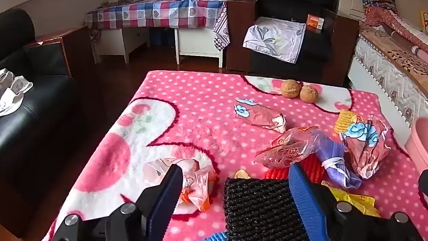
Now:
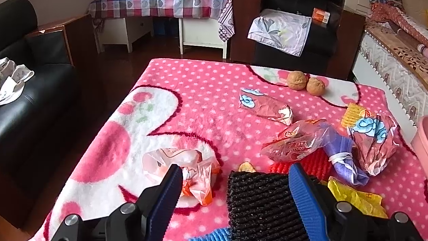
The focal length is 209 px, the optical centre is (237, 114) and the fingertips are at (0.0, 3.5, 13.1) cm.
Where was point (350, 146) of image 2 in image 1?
[342, 151]
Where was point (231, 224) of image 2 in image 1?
[228, 228]
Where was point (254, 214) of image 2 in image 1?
[249, 218]
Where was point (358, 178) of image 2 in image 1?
[351, 181]
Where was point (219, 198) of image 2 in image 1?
[216, 204]
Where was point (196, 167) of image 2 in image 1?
[193, 175]
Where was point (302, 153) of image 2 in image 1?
[294, 159]
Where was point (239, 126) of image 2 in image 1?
[235, 136]
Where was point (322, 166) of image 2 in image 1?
[315, 171]
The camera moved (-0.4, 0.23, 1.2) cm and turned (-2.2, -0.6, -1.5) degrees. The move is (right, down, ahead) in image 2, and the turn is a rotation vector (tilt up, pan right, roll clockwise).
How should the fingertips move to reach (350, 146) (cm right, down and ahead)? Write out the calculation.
Same point in image 1: (342, 151)
Lens distortion: too large to triangulate
Depth by eye: about 23.1 cm
Right of the camera: about 14.2 cm
Down from the camera: about 4.0 cm
From the fingertips = (right, down, depth) - fingertips = (14.2, 4.0, 23.1) - (0.0, 3.5, 13.1) = (14.2, 0.5, 10.0) cm
Between the fingers? no
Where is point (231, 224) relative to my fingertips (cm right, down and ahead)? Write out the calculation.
Same point in image 1: (228, 228)
Lens distortion: too large to triangulate
Depth by eye: about 15.5 cm
Right of the camera: about -0.5 cm
Down from the camera: about 9.0 cm
From the fingertips = (right, down, depth) - fingertips = (-0.5, 9.0, 15.5) - (0.0, 3.5, 13.1) = (-0.5, 5.5, 2.4) cm
Between the fingers? no
